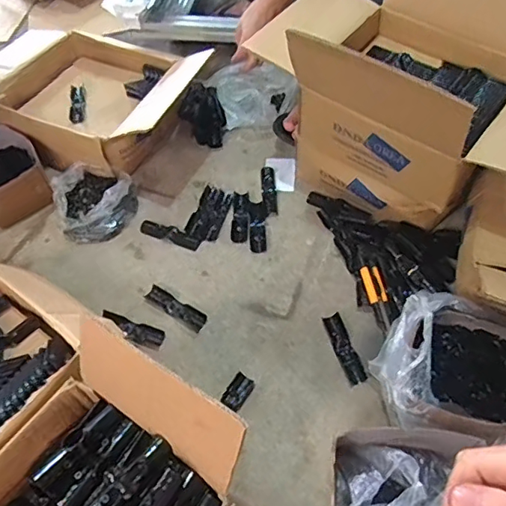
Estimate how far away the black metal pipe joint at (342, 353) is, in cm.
88.0
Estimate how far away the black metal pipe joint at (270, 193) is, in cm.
110.4
